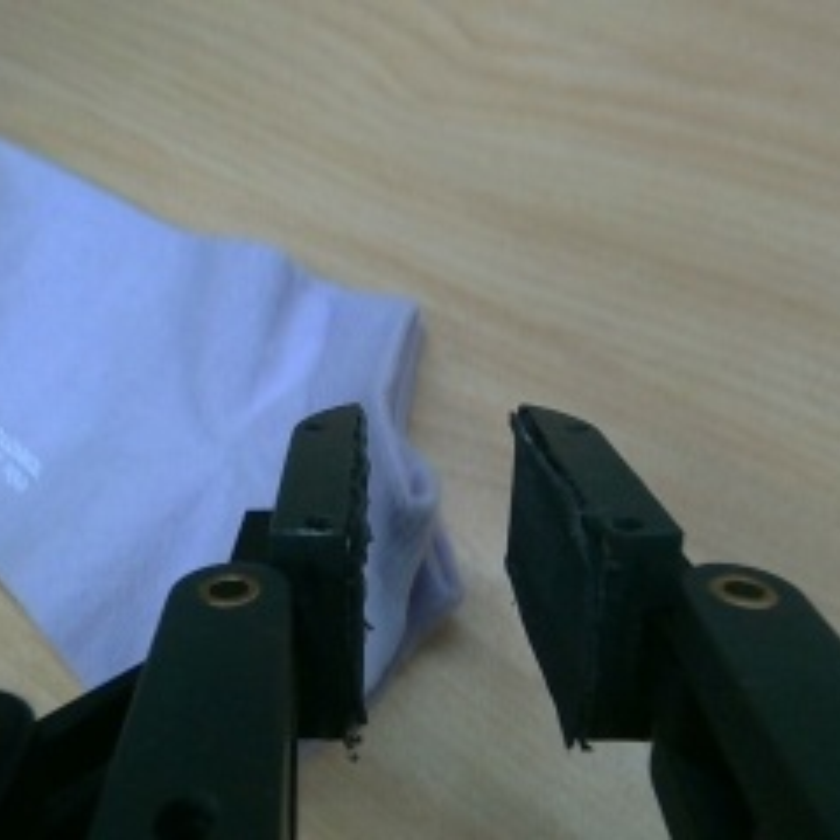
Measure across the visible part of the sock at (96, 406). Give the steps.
True size ≈ 8.9 cm
Edge pixels: (20, 599), (168, 225)
Size in pixels = sqrt((168 - 20)^2 + (599 - 225)^2) = 402 px
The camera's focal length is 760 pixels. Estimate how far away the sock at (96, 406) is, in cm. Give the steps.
Depth = focal length * true size / size in pixels = 760 * 8.9 / 402 = 16.8 cm
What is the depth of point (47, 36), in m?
0.222
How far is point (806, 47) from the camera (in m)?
0.196
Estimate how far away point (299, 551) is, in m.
0.074
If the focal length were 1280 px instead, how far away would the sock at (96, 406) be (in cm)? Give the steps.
Depth = focal length * true size / size in pixels = 1280 * 8.9 / 402 = 28.3 cm
